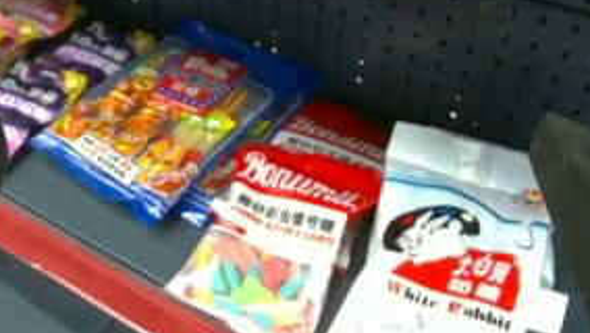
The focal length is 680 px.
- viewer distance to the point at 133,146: 60.7 centimetres.
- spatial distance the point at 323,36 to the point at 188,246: 26.3 centimetres.
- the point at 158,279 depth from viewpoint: 54.3 centimetres.
